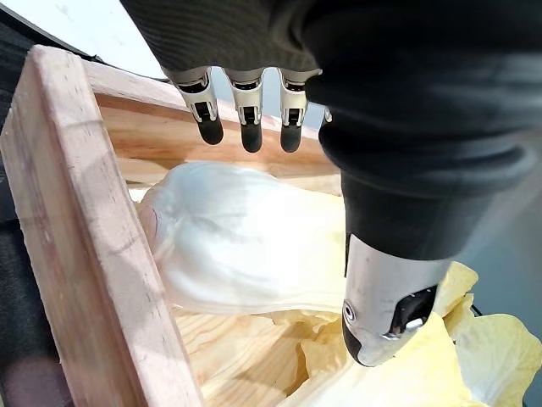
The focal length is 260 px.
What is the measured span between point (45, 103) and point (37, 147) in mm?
20

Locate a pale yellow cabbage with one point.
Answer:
(246, 246)

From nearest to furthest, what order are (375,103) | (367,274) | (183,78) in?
(375,103)
(367,274)
(183,78)

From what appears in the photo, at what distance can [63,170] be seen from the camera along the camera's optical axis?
9.0 cm

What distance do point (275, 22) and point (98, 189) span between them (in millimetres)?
80

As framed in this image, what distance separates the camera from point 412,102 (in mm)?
46

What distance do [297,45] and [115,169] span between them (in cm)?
7.9

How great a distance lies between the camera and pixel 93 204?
0.09 meters

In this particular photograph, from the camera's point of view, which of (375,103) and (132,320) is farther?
(132,320)

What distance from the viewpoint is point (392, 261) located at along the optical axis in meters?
0.07

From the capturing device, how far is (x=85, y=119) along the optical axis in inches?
3.82

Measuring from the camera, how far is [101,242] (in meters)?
0.09

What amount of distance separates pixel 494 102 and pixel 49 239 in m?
0.15

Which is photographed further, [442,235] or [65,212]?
[65,212]

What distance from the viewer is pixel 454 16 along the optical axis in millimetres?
39

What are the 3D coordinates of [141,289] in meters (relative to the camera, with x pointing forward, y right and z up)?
(0.090, -0.048, -0.027)

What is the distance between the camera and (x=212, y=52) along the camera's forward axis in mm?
82

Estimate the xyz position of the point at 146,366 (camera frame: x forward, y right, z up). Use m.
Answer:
(0.083, -0.043, -0.050)
